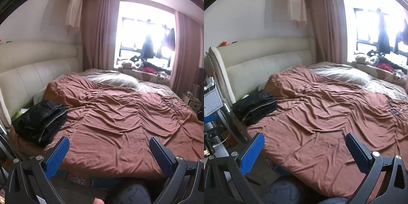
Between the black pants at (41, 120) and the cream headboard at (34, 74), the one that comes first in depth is the black pants.
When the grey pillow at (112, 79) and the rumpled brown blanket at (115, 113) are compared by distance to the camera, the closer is the rumpled brown blanket.
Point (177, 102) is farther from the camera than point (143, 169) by 0.61 meters.
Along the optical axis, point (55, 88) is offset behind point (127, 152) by 0.34 meters.
